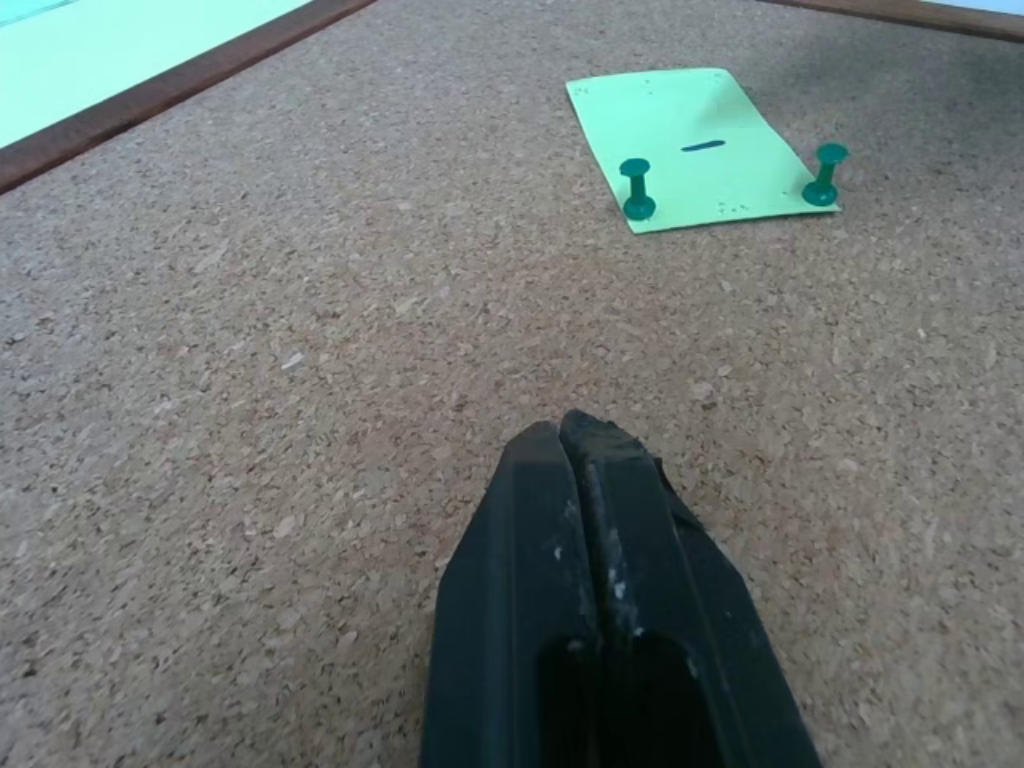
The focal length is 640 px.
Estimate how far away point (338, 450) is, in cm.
10.9
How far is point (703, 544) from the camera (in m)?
0.07
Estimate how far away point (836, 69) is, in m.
0.20
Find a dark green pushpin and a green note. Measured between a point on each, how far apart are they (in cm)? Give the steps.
Dark green pushpin: pixel (820, 192), depth ≈ 14.9 cm
Green note: pixel (720, 160), depth ≈ 16.5 cm
Offset in the image plane ≈ 2.3 cm
Depth offset = 16.5 - 14.9 = 1.6 cm
Straight-line distance = sqrt(offset in the image plane^2 + depth offset^2) = sqrt(2.3^2 + 1.6^2) = 2.8 cm
